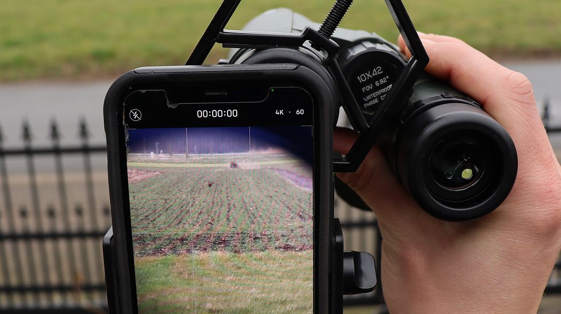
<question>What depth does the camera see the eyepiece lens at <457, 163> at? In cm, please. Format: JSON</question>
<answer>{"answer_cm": 29.7}</answer>
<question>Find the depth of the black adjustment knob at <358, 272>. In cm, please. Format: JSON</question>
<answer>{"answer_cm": 30.4}</answer>
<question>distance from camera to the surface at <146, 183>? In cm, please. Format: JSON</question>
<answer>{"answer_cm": 28.5}</answer>
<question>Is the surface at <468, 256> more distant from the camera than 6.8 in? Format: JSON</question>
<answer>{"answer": true}</answer>
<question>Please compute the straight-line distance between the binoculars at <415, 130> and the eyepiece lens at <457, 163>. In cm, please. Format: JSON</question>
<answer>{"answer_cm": 1.9}</answer>
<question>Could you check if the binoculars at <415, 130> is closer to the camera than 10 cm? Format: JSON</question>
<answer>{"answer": false}</answer>
